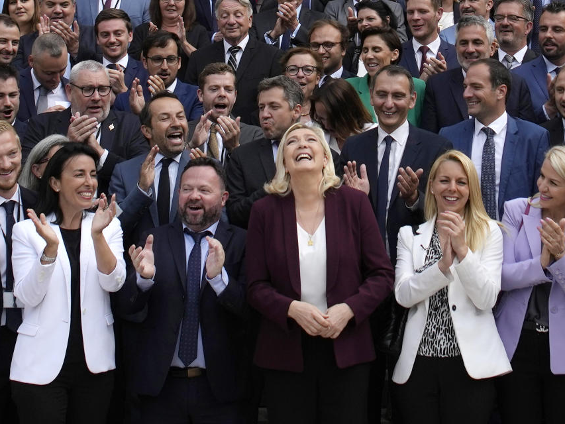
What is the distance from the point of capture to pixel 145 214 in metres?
11.6

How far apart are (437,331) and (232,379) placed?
4.12 ft

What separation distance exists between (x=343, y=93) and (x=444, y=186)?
9.23ft

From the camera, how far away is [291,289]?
9742mm

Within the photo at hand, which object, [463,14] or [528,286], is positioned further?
[463,14]

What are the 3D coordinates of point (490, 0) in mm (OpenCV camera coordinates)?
(2285, -2325, 18959)

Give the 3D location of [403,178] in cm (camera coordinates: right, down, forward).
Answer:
(77, -21, 1096)

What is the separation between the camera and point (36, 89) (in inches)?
614

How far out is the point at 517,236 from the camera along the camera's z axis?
34.4ft

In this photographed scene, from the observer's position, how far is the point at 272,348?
975cm

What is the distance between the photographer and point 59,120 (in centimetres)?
1358

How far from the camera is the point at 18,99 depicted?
1438cm

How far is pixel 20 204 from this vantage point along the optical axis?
10796 mm

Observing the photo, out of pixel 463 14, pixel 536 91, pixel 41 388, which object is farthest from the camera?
pixel 463 14

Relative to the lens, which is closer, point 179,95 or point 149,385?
point 149,385

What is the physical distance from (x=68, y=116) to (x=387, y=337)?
4463 millimetres

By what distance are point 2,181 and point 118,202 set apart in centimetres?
144

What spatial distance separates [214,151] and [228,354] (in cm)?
322

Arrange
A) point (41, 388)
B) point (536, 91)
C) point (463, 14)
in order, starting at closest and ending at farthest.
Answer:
point (41, 388)
point (536, 91)
point (463, 14)

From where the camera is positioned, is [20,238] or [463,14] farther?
[463,14]

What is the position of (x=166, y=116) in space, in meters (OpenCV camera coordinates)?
(-0.84, -0.69, 12.46)

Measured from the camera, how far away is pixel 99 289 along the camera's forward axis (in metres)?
10.1

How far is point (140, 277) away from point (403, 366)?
1.60m
